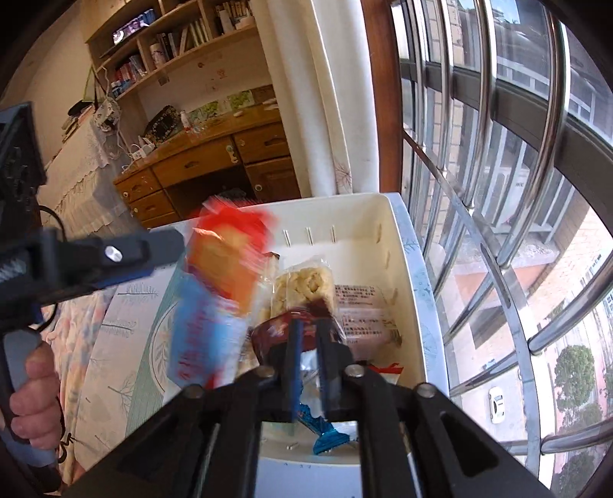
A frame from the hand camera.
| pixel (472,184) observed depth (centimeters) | 27 |
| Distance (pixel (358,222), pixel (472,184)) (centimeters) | 19 |
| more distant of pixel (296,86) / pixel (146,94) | pixel (146,94) |
